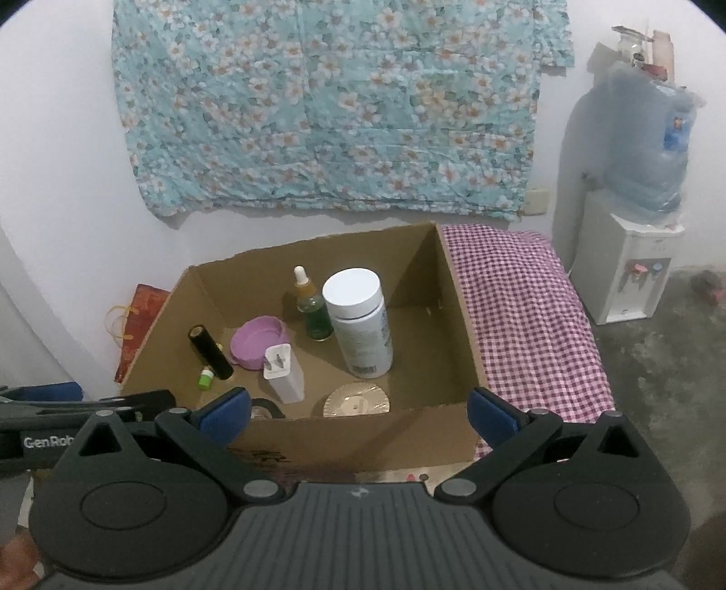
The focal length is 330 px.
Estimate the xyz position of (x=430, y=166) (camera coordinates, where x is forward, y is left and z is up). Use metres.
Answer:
(0.868, -0.195, 0.393)

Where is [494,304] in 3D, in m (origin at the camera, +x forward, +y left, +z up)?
(0.390, -0.164, 0.006)

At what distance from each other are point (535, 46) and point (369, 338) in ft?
2.860

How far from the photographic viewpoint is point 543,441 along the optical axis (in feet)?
0.224

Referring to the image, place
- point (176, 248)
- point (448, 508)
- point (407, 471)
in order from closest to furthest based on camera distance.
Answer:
point (448, 508), point (407, 471), point (176, 248)

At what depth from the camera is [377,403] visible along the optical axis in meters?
0.276

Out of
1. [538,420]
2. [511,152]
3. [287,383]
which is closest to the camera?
[538,420]

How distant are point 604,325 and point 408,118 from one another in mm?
861

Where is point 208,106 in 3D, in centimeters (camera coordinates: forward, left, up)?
(77.5, 43.4, 57.9)

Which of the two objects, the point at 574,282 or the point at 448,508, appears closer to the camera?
the point at 448,508

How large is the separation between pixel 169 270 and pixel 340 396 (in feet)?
3.452

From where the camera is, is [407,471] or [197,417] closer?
[197,417]

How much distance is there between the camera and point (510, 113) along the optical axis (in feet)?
2.385

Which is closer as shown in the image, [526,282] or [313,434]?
[313,434]

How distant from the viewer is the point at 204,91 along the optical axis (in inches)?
29.19

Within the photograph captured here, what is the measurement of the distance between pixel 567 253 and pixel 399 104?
739mm

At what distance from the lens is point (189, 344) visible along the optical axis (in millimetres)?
368

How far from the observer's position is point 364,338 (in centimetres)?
30.6

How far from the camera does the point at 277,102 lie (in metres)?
0.771

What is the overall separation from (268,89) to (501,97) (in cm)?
61.7

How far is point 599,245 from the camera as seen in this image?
804 millimetres

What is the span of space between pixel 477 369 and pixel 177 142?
3.567 ft

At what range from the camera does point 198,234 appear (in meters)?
1.119
